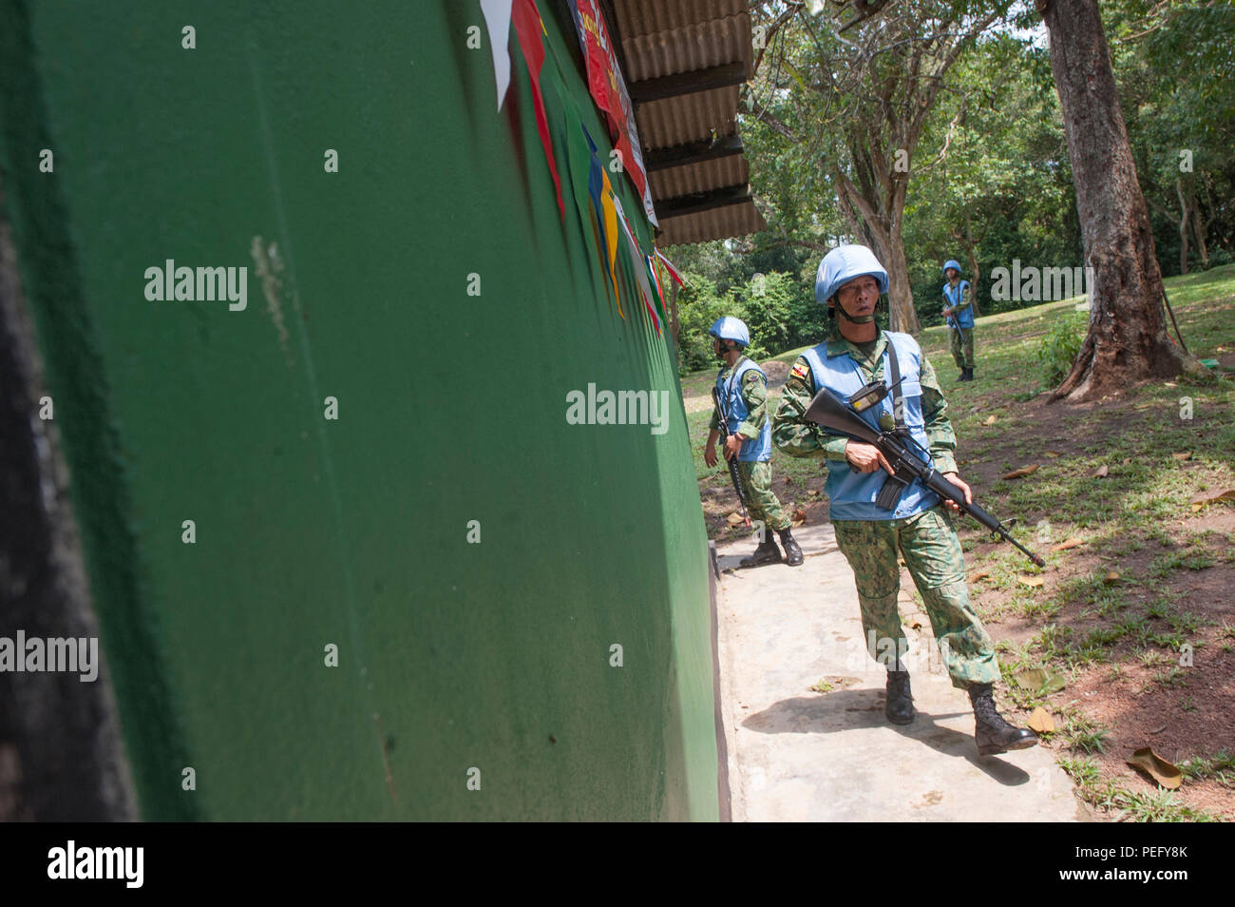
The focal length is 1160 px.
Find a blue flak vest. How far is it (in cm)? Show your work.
Pixel: (868, 485)
Opposite edges: (878, 519), (885, 331)
Size in pixels = √((885 - 878)² + (519 - 331)²) = 188 px
True size ≈ 64.5 cm
Distance from the camera = focal length · true size / size in pixels = 1160 · 64.5 / 188 = 398.0 cm
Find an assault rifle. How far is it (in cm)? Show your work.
Pixel: (898, 454)
Opposite edges: (819, 393), (1044, 566)
Size in pixels = √((1044 - 819)² + (566 - 393)²) = 284 px
True size ≈ 95.5 cm
Distance from the camera = focal length · true size / size in pixels = 1160 · 95.5 / 284 = 390.1 cm
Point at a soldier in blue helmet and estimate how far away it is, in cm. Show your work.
Pixel: (913, 506)
Opposite edges: (824, 257), (983, 754)
Size in pixels = √((983 - 824)² + (754 - 257)²) = 522 px
True size ≈ 178.1 cm
Distance from the camera = focal length · true size / size in pixels = 1160 · 178.1 / 522 = 395.8 cm
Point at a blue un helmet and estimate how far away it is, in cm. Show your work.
Pixel: (847, 271)
Opposite edges: (815, 279), (878, 260)
Size in pixels = √((878 - 815)² + (279 - 260)²) = 66 px
True size ≈ 22.1 cm
Distance from the camera = focal length · true size / size in pixels = 1160 · 22.1 / 66 = 388.4 cm
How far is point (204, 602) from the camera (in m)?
1.354
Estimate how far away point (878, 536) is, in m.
3.943
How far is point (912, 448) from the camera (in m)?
3.894
